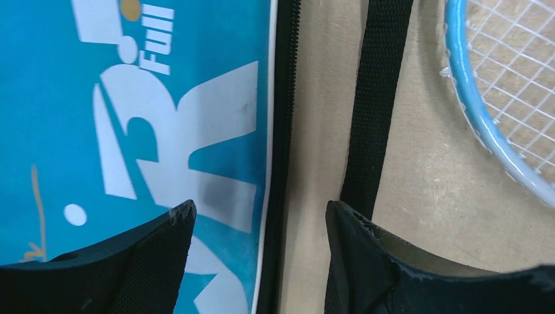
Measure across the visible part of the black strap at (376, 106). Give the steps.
Physical size ~ 1.9 cm
Edges: (354, 103), (392, 109)
Size in pixels = sqrt((392 - 354)**2 + (109 - 103)**2) = 38 px
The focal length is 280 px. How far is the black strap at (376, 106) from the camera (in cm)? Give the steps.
Distance = focal length * physical size / size in pixels = 280 * 1.9 / 38 = 14.0 cm
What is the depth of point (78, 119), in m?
0.164
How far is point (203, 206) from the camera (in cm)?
16.3
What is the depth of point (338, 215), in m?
0.138
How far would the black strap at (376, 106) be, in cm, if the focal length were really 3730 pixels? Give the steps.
Distance = focal length * physical size / size in pixels = 3730 * 1.9 / 38 = 186.5 cm
